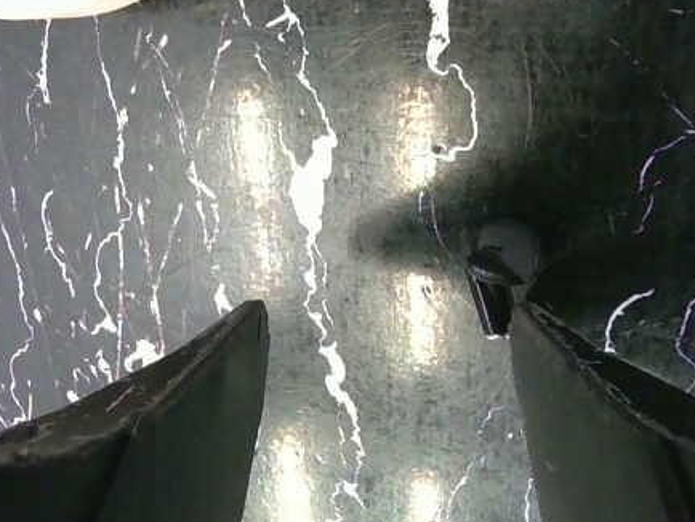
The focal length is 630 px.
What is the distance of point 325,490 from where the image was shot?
207 mm

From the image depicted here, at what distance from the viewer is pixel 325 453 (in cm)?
20.1

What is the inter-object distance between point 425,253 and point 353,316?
0.031m

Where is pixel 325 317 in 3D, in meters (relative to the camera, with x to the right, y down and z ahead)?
(-0.006, 0.016, 0.180)

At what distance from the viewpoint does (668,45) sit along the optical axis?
0.374ft

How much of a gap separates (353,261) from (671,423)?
0.340ft

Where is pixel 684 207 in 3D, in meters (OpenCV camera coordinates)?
(0.069, -0.011, 0.123)

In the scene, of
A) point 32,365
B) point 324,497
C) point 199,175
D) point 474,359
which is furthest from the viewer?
point 32,365

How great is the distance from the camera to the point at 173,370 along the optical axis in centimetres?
10.3

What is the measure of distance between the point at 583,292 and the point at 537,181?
0.091 ft

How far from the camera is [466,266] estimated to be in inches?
5.92

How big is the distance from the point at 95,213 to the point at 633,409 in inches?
7.18

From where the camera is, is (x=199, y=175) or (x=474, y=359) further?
(x=199, y=175)

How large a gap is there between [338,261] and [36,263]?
0.131 m

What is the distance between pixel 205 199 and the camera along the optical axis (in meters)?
0.186

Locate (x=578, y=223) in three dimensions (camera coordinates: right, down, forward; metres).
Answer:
(0.051, -0.008, 0.135)

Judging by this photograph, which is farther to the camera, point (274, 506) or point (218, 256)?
point (274, 506)

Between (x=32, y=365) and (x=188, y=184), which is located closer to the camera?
(x=188, y=184)

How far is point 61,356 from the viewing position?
0.252 meters

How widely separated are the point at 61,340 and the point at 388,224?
6.06 inches

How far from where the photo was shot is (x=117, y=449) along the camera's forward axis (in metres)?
0.073

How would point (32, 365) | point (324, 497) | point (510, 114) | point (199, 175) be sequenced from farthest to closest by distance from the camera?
point (32, 365), point (324, 497), point (199, 175), point (510, 114)

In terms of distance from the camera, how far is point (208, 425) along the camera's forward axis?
10.5cm
